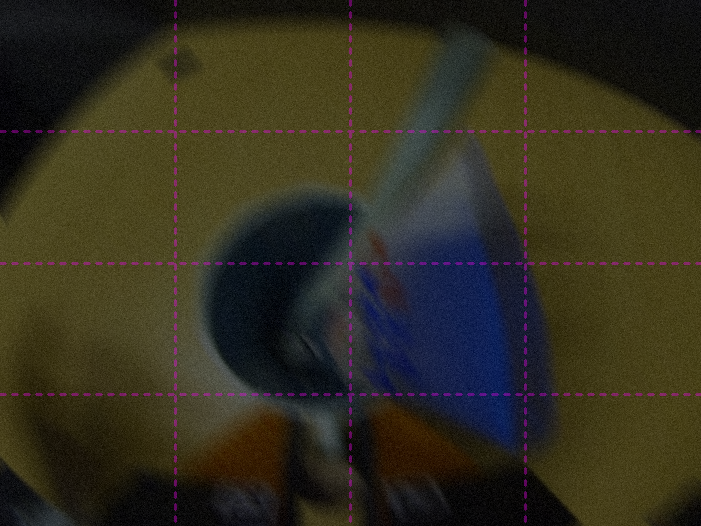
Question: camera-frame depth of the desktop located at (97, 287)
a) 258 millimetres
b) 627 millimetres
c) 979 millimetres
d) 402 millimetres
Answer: a) 258 millimetres

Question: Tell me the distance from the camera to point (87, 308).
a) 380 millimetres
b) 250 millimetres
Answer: b) 250 millimetres

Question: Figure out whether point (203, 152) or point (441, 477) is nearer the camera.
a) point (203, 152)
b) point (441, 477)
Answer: b) point (441, 477)

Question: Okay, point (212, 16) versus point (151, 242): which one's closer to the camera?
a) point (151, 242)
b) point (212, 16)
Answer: a) point (151, 242)

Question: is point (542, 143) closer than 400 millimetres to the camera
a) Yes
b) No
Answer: a) Yes

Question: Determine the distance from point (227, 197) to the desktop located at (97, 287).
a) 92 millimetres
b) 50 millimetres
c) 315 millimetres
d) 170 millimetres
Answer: d) 170 millimetres

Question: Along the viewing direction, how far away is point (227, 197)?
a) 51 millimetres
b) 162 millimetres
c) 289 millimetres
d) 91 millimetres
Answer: c) 289 millimetres

